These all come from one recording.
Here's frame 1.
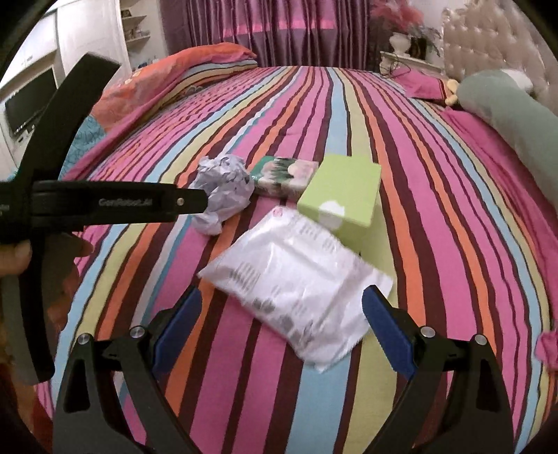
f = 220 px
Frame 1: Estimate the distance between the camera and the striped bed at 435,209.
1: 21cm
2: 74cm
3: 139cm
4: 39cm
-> 1
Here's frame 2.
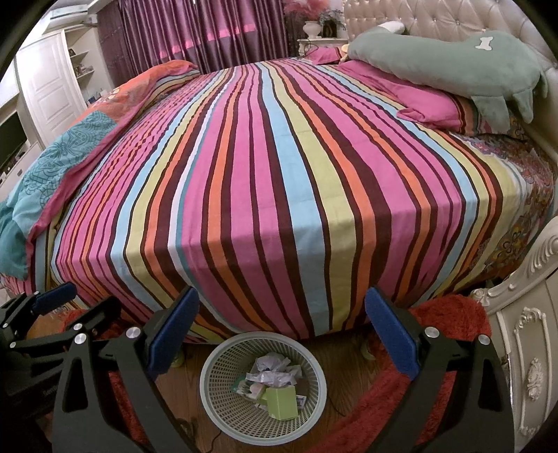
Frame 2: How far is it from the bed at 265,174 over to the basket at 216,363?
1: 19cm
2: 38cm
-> 2
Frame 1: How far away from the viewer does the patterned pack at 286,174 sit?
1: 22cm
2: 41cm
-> 1
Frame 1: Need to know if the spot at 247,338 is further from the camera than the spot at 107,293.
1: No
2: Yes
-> 1
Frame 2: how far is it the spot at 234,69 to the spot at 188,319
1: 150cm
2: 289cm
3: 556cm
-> 1
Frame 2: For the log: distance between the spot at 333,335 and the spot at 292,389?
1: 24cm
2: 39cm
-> 1
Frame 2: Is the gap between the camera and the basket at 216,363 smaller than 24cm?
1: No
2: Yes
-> 1
